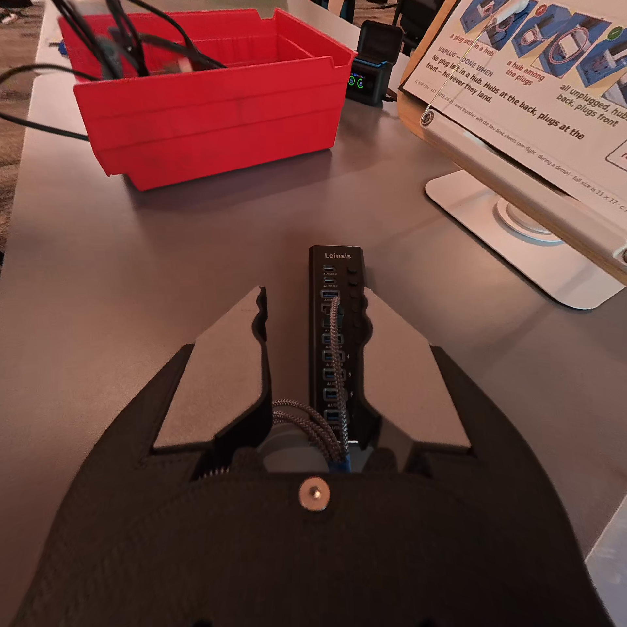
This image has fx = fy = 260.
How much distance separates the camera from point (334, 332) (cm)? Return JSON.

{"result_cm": 19.0}

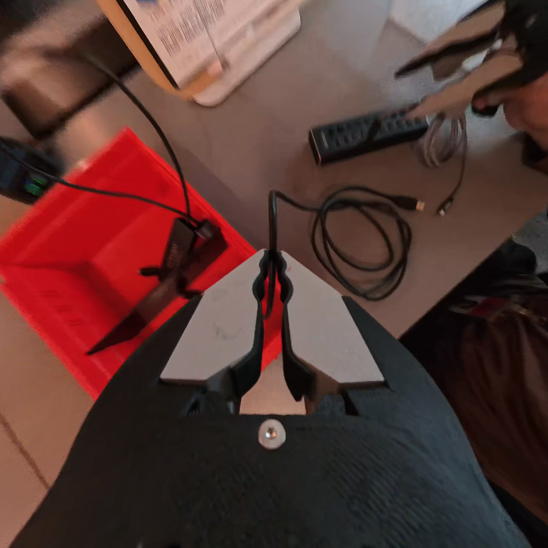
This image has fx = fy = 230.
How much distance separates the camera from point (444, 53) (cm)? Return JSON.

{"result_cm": 26.7}

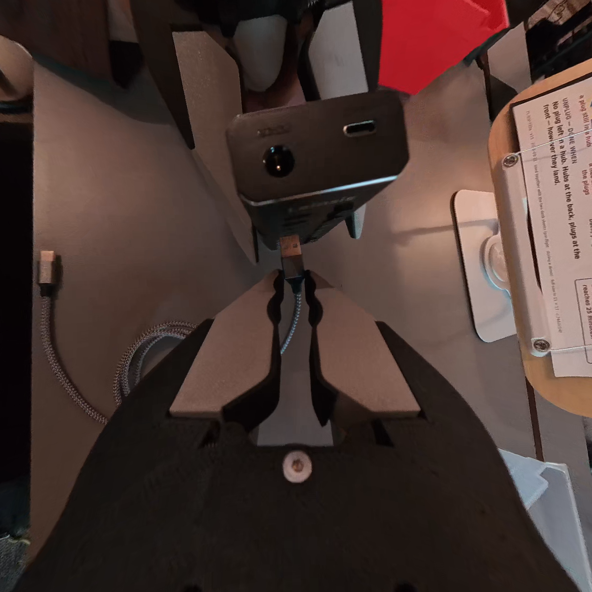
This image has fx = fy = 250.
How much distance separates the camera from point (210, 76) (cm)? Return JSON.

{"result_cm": 10.6}

